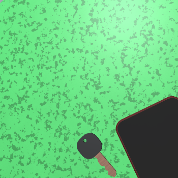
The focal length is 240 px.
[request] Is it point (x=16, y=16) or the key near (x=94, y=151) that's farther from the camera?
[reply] point (x=16, y=16)
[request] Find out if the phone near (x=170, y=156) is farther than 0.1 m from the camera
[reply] Yes.
